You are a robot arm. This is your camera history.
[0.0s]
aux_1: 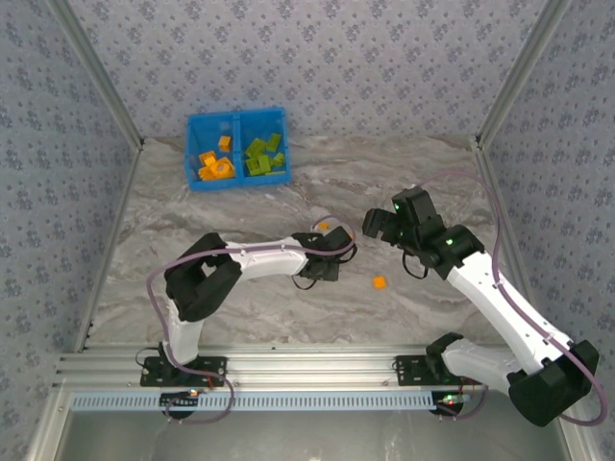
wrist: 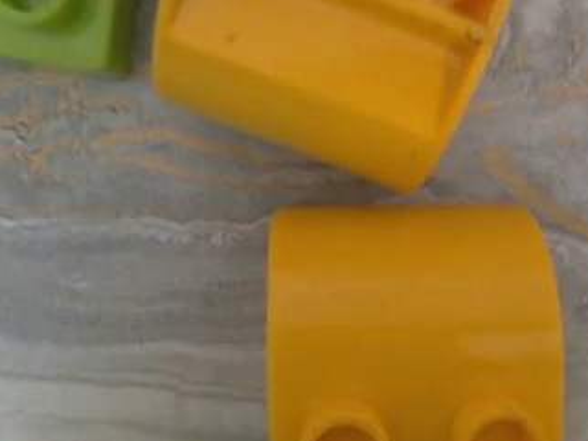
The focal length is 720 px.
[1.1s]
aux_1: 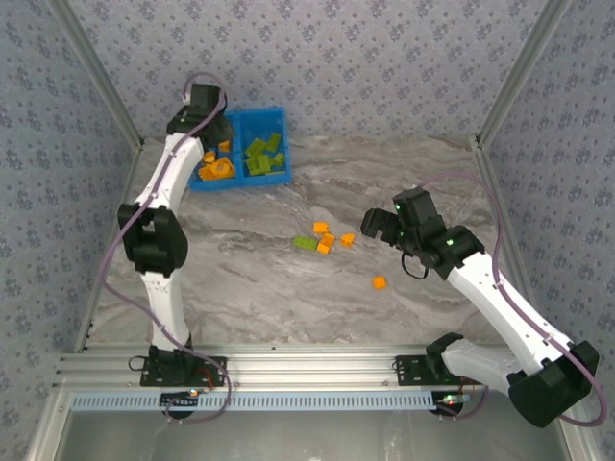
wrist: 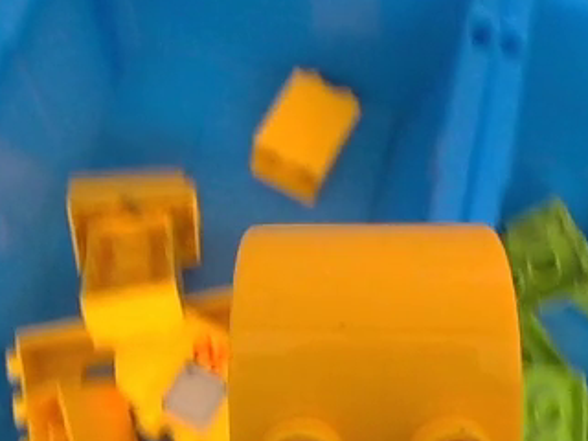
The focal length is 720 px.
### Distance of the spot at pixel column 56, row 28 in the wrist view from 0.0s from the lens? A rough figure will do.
81 mm

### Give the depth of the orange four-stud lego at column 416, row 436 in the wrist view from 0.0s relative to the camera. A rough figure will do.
75 mm

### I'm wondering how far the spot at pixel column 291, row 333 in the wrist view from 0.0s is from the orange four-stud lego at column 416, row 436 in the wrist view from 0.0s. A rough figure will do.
17 mm

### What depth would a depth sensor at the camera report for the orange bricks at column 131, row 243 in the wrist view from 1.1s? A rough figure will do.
281 mm

